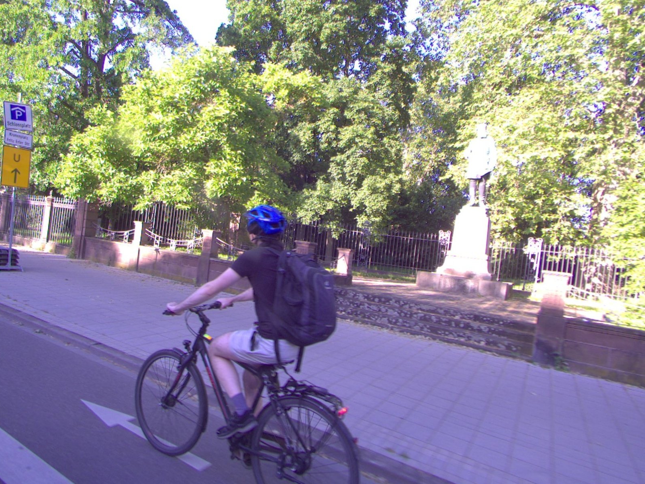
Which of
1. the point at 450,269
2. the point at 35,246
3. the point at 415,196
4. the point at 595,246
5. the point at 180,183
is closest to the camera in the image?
the point at 180,183

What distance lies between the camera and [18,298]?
21.7ft

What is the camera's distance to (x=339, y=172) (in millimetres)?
23798

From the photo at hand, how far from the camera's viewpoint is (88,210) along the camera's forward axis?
13.3 metres

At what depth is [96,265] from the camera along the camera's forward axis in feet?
40.5

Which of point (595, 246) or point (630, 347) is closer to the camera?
point (630, 347)

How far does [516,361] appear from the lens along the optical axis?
6675mm

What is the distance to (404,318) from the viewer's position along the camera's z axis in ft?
27.7

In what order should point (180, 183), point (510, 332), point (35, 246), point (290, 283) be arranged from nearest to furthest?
point (290, 283)
point (510, 332)
point (180, 183)
point (35, 246)

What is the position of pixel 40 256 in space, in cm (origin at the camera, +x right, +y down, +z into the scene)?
(-953, 47, 1289)

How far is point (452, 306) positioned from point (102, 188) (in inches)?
391

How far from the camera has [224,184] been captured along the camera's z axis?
32.8 feet

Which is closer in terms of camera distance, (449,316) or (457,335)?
(457,335)

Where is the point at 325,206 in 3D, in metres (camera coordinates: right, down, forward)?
(0.14, -2.03, 23.96)

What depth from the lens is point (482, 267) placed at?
43.0ft

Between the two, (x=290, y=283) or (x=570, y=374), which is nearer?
(x=290, y=283)

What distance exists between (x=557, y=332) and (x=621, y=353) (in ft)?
2.75

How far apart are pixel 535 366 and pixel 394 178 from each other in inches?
718

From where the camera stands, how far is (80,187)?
1120 centimetres

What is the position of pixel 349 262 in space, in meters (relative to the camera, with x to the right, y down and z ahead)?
(0.73, 0.54, 10.95)

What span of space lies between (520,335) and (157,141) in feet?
30.9

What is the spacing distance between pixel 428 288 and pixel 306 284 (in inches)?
459

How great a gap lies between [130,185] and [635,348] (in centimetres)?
1175
